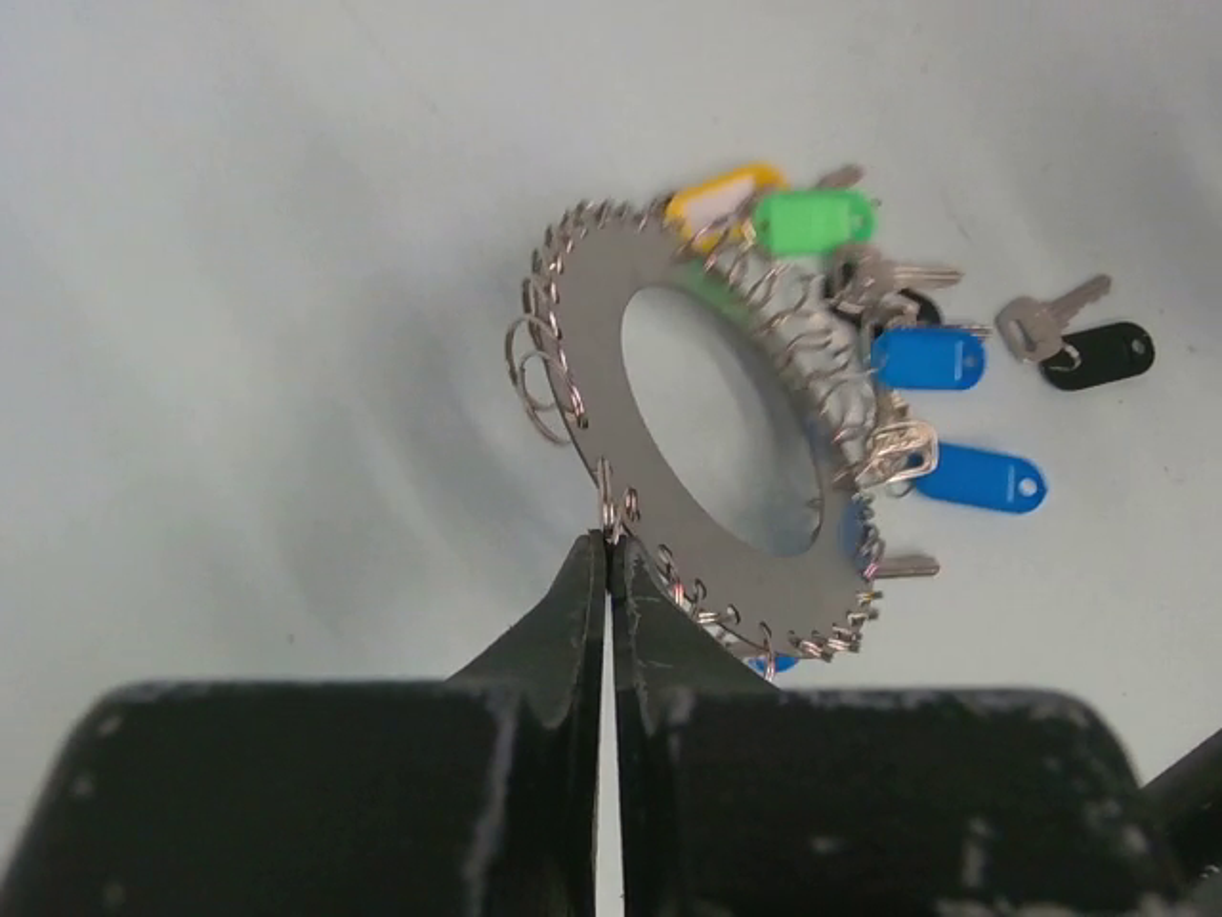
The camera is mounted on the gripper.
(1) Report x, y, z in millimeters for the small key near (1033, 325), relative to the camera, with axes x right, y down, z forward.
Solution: (160, -53, 285)
